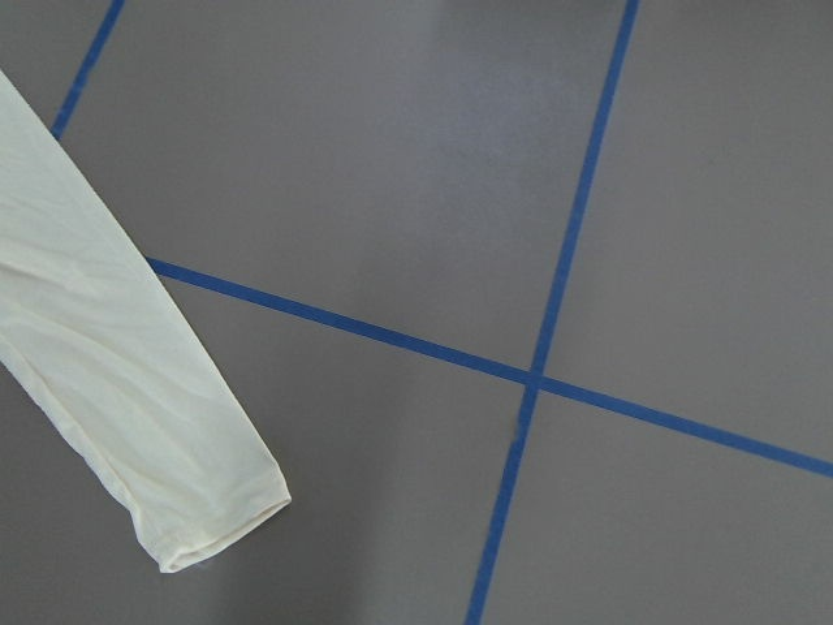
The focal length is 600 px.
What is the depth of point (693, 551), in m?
0.412
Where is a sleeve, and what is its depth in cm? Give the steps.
Location: (96, 341)
Edge pixels: (19, 380), (156, 279)
Apparent span = sqrt((156 - 19)**2 + (380 - 279)**2) = 170 px
Actual span ~ 11.7 cm
Distance from the camera = focal length * actual span / apparent span = 600 * 11.7 / 170 = 41.3 cm
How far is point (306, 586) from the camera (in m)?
0.402
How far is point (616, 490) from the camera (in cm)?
41.9
